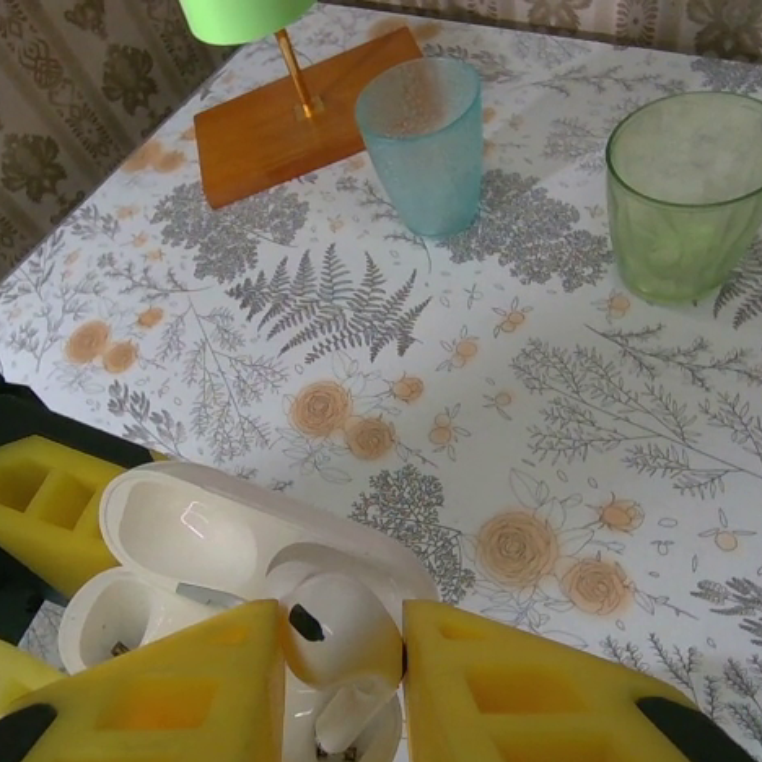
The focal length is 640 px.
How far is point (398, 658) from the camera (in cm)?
8.8
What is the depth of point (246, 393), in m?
0.433
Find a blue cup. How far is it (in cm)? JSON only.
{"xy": [419, 113], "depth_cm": 40.0}
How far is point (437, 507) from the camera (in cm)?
35.4
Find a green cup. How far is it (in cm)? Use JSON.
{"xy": [697, 162], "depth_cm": 34.5}
